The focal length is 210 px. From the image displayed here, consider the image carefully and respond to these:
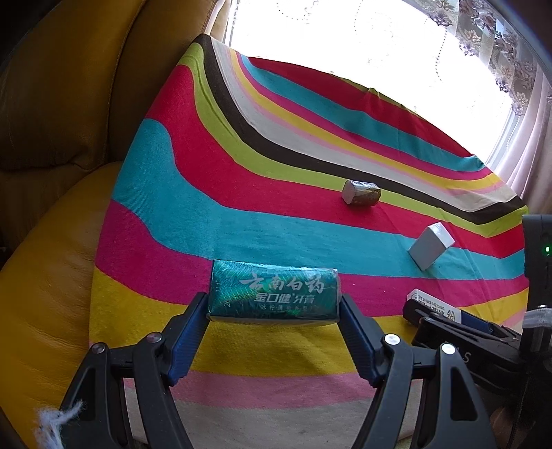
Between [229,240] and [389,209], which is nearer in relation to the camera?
[229,240]

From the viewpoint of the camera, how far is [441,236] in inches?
7.25

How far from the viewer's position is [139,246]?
124 millimetres

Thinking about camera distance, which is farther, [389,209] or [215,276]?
[389,209]

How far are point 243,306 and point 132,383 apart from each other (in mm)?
98

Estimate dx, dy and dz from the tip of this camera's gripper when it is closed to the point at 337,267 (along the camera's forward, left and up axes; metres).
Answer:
(0.056, -0.060, 0.009)

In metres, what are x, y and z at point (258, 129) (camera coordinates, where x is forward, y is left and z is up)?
(0.295, 0.020, 0.167)

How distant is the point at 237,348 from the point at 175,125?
171mm

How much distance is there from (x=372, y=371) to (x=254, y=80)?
467mm

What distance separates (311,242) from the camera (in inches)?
7.94

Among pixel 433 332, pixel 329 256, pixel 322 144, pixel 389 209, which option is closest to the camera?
pixel 433 332

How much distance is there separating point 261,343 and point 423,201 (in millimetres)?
391

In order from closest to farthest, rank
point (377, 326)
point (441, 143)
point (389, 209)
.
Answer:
point (377, 326) → point (389, 209) → point (441, 143)

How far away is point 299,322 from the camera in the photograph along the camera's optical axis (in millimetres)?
104

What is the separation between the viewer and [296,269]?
0.366 feet

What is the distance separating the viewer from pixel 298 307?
0.102m

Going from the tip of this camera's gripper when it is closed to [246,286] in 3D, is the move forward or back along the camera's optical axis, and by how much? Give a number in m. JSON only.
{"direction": "back", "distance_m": 0.027}

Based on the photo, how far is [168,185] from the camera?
0.150m

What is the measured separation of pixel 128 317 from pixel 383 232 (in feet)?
0.881

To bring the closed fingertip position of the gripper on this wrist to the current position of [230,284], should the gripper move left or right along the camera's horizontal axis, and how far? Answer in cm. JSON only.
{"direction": "left", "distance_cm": 2.0}

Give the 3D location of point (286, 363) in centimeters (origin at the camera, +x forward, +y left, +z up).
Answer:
(12.5, -1.0, -8.3)

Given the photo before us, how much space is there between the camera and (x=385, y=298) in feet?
0.568

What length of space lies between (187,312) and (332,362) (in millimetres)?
105

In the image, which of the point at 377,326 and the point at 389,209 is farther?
the point at 389,209

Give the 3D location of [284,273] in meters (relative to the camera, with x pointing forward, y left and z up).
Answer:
(0.109, -0.006, -0.018)

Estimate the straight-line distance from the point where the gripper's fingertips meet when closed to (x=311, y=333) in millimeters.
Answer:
45

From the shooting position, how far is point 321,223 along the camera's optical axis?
22.2cm
